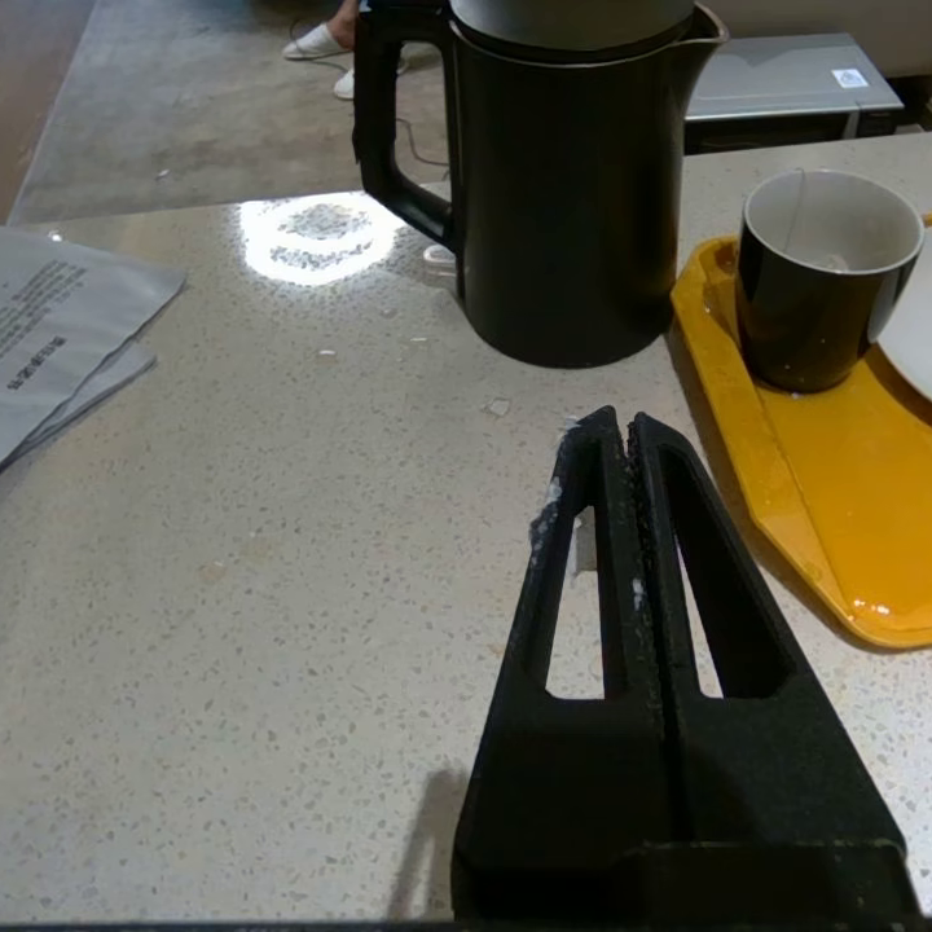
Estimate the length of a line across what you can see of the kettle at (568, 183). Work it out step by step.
Actual size ≈ 18.2 cm
Edge pixels: (363, 183), (680, 183)
Size in pixels = 680 - 363 = 317 px
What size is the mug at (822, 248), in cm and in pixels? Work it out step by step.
Actual size ≈ 12.0 cm
Edge pixels: (766, 381), (855, 174)
Size in pixels = √((855 - 766)² + (381 - 174)²) = 225 px
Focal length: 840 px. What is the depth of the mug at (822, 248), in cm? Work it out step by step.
Depth = focal length × actual size / size in pixels = 840 × 12.0 / 225 = 44.8 cm
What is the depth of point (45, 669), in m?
0.377
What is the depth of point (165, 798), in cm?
34.1
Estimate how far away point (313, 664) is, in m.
0.377
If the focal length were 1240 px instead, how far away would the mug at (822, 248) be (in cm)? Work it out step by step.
Depth = focal length × actual size / size in pixels = 1240 × 12.0 / 225 = 66.1 cm
